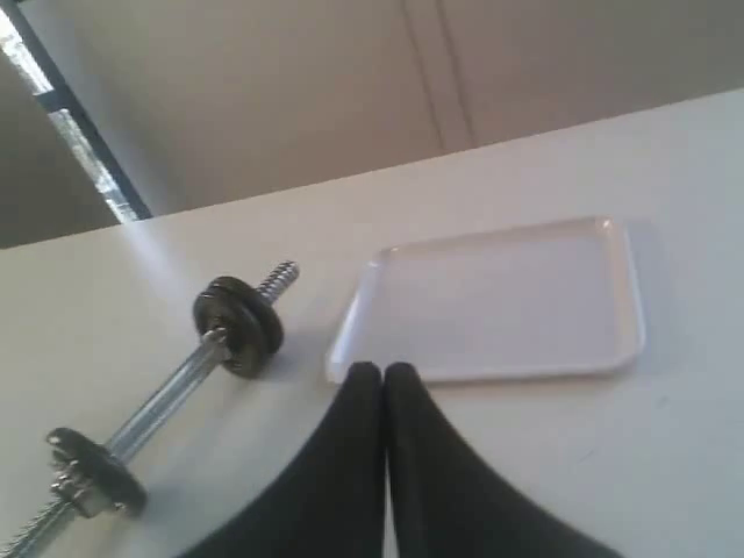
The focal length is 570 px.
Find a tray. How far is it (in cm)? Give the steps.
Location: (499, 308)
Opposite edges: (342, 320), (639, 291)
Size in the image = sqrt((639 - 342)^2 + (320 - 291)^2) = 298 px
Actual size ≈ 26.3 cm
Depth = focal length * actual size / size in the image = 570 * 26.3 / 298 = 50.3 cm
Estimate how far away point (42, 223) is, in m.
1.673
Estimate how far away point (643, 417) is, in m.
0.380
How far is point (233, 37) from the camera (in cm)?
121.4
